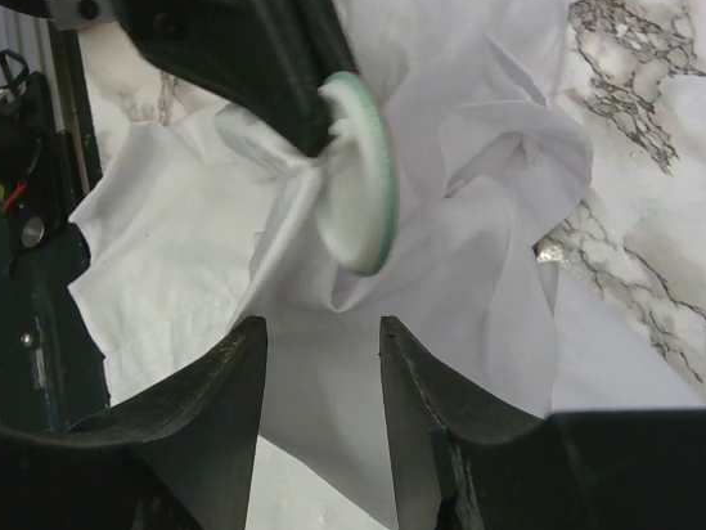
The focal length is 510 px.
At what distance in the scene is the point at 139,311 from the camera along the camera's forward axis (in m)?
0.395

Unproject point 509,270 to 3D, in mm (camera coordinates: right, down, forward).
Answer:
(84, 3, 273)

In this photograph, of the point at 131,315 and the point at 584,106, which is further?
the point at 131,315

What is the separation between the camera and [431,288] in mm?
244

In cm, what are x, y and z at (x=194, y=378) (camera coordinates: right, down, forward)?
(-3.1, 2.2, 9.7)

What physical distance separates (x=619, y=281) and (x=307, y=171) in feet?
0.708

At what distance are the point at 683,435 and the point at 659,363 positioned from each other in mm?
256

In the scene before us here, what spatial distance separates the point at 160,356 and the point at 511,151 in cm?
28.5

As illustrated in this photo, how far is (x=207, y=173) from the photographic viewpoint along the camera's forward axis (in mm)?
394

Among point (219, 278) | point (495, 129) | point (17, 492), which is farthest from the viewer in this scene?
point (219, 278)

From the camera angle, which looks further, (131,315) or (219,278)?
(131,315)

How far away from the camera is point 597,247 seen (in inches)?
10.82

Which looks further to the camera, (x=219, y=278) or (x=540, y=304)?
(x=219, y=278)

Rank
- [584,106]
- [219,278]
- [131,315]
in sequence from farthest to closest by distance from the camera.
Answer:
[131,315] → [219,278] → [584,106]

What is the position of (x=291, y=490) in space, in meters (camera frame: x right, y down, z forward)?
(-0.038, 0.140, 0.312)

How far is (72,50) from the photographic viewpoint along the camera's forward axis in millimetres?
518

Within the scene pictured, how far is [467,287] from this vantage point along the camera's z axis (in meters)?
0.259

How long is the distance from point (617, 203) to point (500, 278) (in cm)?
7.7

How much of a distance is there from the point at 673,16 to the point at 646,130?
0.070 metres

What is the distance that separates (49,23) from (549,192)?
0.569m

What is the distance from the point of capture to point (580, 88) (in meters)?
0.297

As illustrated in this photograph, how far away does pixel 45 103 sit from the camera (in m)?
0.507

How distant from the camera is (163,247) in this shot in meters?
0.397
